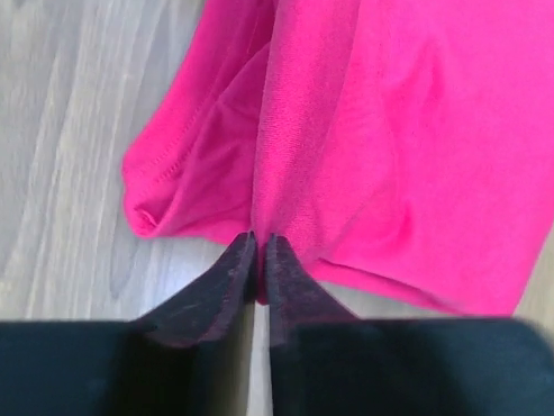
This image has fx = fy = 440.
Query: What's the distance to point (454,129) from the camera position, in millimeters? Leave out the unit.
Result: 229
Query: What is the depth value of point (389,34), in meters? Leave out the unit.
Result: 0.215
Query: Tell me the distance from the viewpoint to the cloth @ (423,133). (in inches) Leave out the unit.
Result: 9.0
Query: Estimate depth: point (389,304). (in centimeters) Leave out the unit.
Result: 25.3
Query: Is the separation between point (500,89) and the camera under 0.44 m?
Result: Yes.
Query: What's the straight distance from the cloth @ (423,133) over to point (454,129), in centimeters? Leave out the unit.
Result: 1.7
